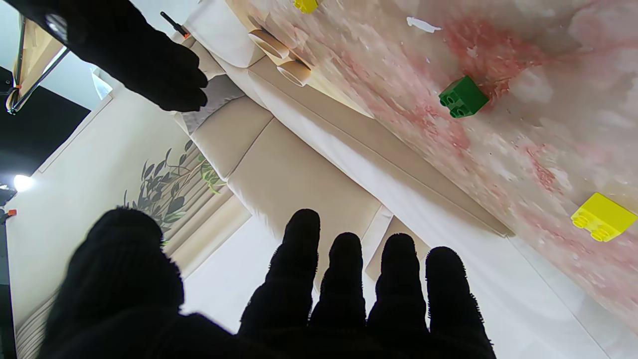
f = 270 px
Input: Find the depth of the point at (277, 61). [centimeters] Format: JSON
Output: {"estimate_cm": 76.6}
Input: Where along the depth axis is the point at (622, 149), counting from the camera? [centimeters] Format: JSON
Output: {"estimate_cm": 17.4}
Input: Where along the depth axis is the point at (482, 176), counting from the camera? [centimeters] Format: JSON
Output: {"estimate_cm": 37.9}
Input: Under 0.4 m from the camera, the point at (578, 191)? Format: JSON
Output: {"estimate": true}
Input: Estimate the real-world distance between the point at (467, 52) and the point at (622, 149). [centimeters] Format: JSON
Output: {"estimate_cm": 12.5}
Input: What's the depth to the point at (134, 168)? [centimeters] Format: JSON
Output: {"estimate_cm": 79.9}
